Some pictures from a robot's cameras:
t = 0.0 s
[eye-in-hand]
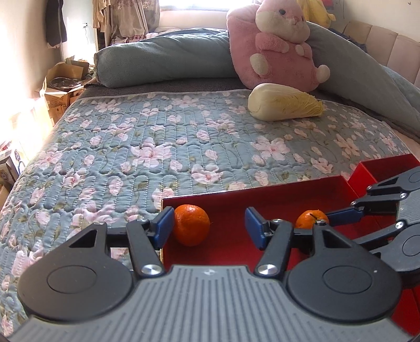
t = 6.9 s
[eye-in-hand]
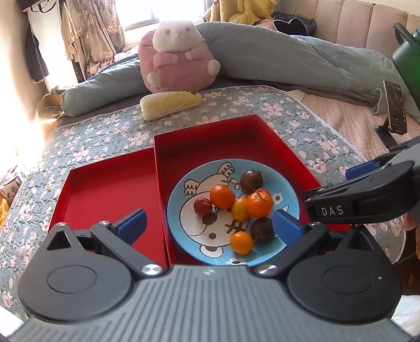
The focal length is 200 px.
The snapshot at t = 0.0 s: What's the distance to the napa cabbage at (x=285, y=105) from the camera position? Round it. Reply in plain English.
Around 38 cm.

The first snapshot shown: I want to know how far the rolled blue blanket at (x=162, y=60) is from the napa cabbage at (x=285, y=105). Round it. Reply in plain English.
It comes to 39 cm.

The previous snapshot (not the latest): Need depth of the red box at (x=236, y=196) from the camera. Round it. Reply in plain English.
21 cm from the camera.

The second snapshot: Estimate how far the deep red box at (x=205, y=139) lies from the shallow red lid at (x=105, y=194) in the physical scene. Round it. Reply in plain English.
They're about 25 cm apart.

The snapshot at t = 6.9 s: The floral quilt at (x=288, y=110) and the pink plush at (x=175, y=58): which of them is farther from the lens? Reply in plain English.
The pink plush is further.

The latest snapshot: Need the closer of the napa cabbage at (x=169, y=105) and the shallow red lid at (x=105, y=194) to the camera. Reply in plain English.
The closer one is the shallow red lid.

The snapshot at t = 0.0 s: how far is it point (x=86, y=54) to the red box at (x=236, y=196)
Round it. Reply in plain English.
Close to 232 cm.

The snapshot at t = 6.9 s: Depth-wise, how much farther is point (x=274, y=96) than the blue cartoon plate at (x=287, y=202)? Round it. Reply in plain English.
33 cm behind.

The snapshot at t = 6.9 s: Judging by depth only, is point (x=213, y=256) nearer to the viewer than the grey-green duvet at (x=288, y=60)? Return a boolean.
True

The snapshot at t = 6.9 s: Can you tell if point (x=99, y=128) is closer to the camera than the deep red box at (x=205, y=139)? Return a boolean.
False

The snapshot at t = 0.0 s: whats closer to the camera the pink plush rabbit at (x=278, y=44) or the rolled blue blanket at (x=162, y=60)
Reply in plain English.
The closer one is the pink plush rabbit.

